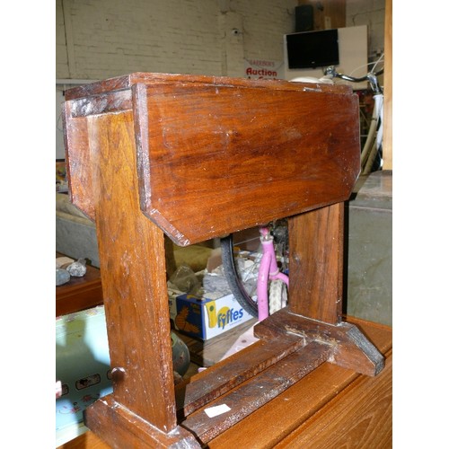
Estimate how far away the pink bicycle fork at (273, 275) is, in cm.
166.7
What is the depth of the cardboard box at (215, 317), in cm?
184.8
